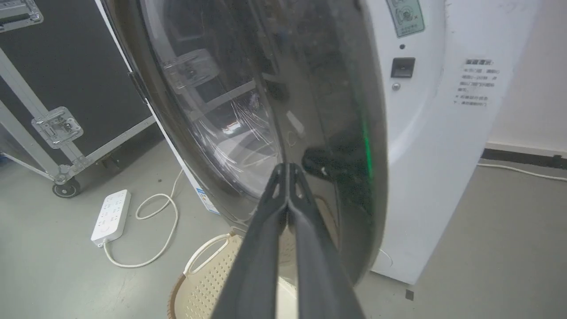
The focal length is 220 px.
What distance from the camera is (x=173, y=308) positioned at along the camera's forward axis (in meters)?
0.387

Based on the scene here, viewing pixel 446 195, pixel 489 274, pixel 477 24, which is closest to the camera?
pixel 477 24

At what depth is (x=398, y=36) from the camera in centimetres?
22.3

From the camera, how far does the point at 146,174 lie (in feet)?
3.371

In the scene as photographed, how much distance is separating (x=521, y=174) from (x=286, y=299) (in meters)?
0.825

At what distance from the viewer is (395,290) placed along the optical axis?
48.2 centimetres

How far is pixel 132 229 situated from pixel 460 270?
3.248 feet

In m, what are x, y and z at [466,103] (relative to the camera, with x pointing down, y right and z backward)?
(-0.055, 0.189, -0.214)

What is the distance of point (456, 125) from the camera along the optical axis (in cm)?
23.0

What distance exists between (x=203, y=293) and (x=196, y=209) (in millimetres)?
357

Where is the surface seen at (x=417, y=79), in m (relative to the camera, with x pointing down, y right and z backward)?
(-0.088, 0.151, -0.238)

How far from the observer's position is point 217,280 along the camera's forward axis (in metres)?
0.500

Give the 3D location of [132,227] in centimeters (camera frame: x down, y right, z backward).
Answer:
(25.2, -53.3, -76.4)

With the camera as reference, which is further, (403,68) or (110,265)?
(110,265)

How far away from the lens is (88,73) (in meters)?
0.844

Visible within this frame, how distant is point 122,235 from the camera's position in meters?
0.743

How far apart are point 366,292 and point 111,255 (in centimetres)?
77.0

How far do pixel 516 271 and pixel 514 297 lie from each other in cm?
6.5

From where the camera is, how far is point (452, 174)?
26.6 centimetres

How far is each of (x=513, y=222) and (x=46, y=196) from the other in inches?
72.73

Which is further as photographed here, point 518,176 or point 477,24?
point 518,176

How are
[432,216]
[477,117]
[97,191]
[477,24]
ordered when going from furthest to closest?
[97,191] → [432,216] → [477,117] → [477,24]

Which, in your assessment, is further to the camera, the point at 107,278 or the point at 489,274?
the point at 107,278
